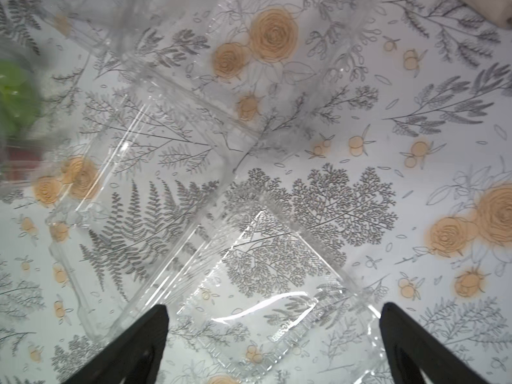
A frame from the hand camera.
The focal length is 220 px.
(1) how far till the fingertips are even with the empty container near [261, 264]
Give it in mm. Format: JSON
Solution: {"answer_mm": 83}
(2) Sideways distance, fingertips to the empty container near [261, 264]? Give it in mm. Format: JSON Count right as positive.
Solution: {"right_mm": -10}
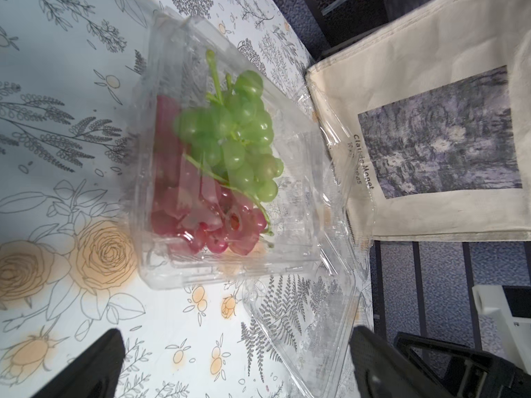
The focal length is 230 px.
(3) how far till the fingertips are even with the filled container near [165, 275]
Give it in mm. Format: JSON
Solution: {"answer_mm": 66}
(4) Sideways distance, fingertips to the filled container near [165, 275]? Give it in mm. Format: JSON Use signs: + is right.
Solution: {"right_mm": -49}
